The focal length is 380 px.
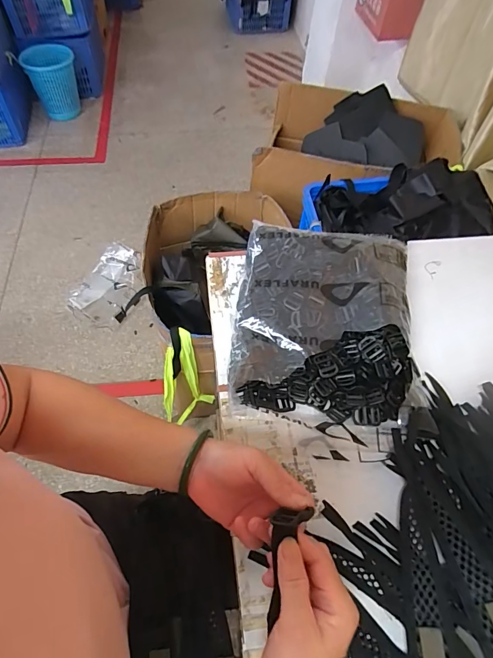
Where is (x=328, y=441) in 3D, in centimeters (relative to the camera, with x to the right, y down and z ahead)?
(10.4, 14.5, 48.5)

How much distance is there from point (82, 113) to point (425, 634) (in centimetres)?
260.2

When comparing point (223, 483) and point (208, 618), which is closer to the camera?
point (223, 483)

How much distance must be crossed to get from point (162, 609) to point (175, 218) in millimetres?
1029

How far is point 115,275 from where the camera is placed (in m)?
1.512

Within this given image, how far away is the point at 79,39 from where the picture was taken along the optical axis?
1969 millimetres

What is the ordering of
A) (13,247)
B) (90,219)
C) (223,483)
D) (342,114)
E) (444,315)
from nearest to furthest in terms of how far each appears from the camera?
(223,483), (444,315), (342,114), (13,247), (90,219)

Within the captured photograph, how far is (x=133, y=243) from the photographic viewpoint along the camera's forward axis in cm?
171.5

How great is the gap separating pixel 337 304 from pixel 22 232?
1575mm

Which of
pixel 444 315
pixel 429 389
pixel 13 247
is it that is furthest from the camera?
pixel 13 247

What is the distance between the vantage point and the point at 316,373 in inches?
21.20

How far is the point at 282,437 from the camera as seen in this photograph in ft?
1.653

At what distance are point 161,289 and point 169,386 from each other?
0.919 feet

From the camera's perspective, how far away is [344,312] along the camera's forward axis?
57.7 centimetres

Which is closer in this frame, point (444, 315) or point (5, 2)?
point (444, 315)

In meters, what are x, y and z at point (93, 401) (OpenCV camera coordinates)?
(-0.155, 0.074, 0.373)

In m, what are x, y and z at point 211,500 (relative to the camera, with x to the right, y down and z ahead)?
(-0.034, 0.165, 0.353)

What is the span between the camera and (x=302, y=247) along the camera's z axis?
627mm

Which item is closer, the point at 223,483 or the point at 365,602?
the point at 223,483

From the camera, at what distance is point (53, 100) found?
210.2 cm

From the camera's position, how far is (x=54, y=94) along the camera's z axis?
2090 millimetres

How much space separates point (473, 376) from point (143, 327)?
1145 mm

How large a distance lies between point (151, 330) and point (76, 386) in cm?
107.5
